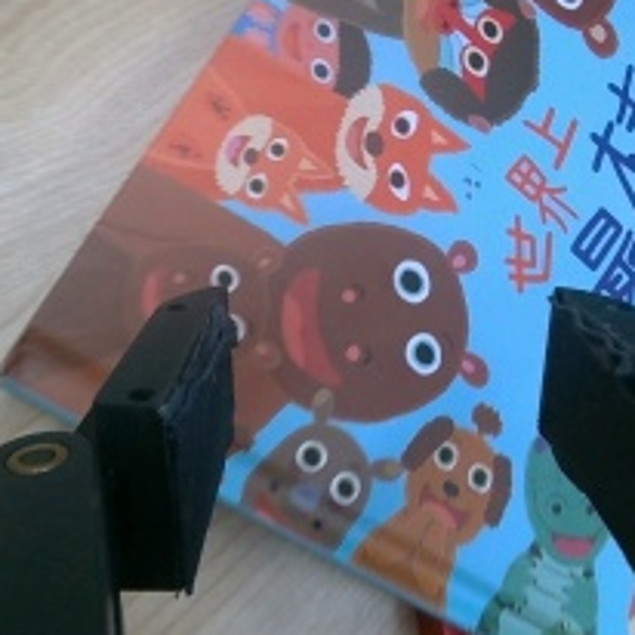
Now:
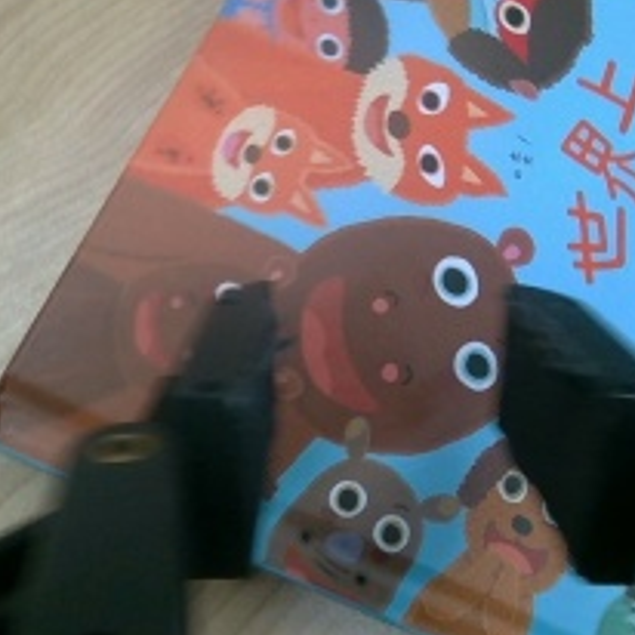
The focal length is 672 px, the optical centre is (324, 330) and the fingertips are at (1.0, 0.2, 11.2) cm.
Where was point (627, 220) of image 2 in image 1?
[554, 243]
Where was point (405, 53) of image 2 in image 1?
[383, 83]
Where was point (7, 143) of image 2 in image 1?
[26, 122]
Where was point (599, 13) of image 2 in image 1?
[545, 66]
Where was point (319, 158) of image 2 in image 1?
[306, 166]
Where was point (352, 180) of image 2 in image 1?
[333, 187]
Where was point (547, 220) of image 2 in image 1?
[489, 236]
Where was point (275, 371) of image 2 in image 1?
[256, 345]
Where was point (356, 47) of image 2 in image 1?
[343, 73]
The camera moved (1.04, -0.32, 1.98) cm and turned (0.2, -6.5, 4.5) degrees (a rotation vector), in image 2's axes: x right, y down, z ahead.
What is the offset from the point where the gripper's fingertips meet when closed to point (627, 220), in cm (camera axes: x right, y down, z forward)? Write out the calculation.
Same point in image 1: (554, 243)
Lens distortion: small
Corrected for the turn = (554, 243) rotated by (-0.2, 6.5, -4.5) degrees = (635, 220)
Parallax in x = 635 - 627 = 8 px, too small to triangulate
Estimated depth: about 13.8 cm
Right of the camera = (x - centre x) * depth / focal length = (627 - 324) * 13.8 / 672 = 6.2 cm
Down from the camera = (y - centre y) * depth / focal length = (220 - 330) * 13.8 / 672 = -2.3 cm
From the fingertips = (right, down, depth) - fingertips = (6.2, -2.3, 13.8) - (1.0, 0.2, 11.2) = (5.2, -2.5, 2.6) cm
Is that point where the fingertips would close? no
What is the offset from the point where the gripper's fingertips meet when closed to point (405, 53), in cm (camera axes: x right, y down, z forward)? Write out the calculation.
Same point in image 1: (383, 83)
Lens distortion: small
Corrected for the turn = (383, 83) rotated by (-0.2, 6.5, -4.5) degrees = (441, 75)
Parallax in x = 441 - 405 = 36 px
Pixels from centre = 441 - 324 = 117 px
Depth = (focal length * move right - pixels from centre * move ahead) / parallax = (672 * 1.04 - 117 * 1.98) / 36 = (698.88 - 231.66) / 36 = 467.22 / 36 = 13.0 cm
Right of the camera = (x - centre x) * depth / focal length = (405 - 324) * 13.0 / 672 = 1.6 cm
Down from the camera = (y - centre y) * depth / focal length = (53 - 330) * 13.0 / 672 = -5.4 cm
From the fingertips = (right, down, depth) - fingertips = (1.6, -5.4, 13.0) - (1.0, 0.2, 11.2) = (0.6, -5.6, 1.8) cm
Is that point where the fingertips would close? no
